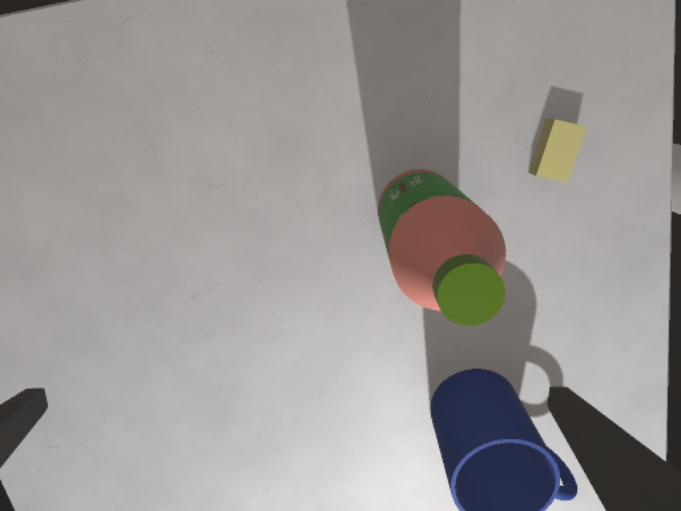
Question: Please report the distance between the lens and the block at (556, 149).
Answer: 35.6 centimeters.

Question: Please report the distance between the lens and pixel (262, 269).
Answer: 40.3 centimeters.

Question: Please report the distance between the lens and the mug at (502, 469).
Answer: 41.1 centimeters.

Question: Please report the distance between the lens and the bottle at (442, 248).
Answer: 24.4 centimeters.

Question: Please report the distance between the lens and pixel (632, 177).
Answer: 37.8 centimeters.

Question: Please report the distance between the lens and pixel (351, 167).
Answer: 37.7 centimeters.

